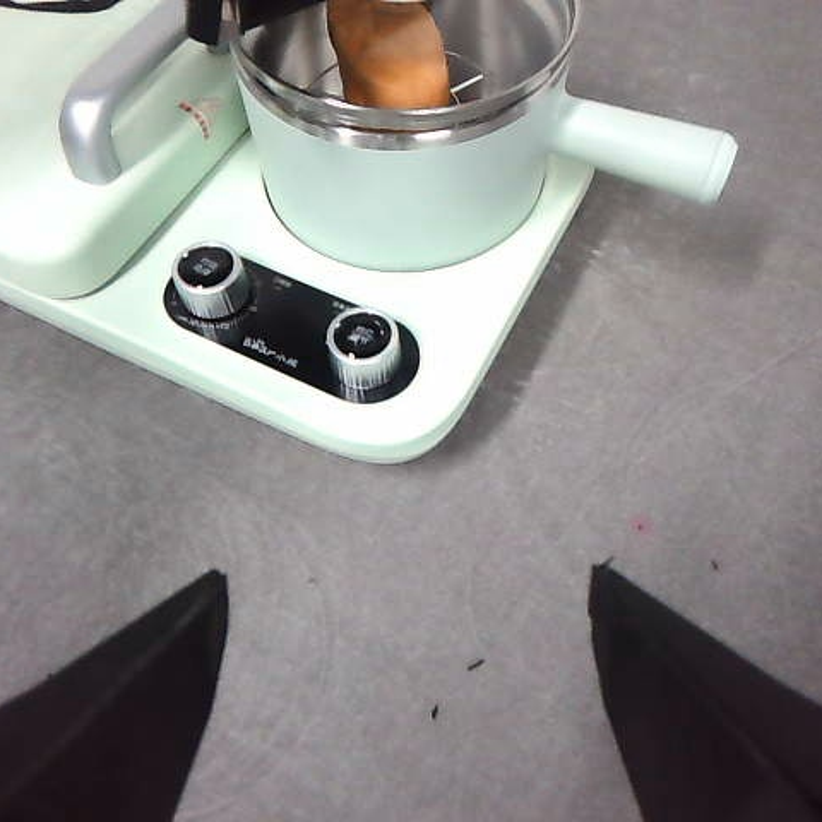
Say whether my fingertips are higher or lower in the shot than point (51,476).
In the shot, the fingertips appear lower than point (51,476).

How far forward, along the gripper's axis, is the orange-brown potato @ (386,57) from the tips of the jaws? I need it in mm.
Along the tool axis, the orange-brown potato @ (386,57) sits beyond the tool tip by 274 millimeters.

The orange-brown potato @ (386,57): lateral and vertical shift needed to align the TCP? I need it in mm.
To aim the arm at the orange-brown potato @ (386,57), jog it 10 millimeters to the left and 93 millimeters up.

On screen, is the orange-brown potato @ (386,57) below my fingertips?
No.

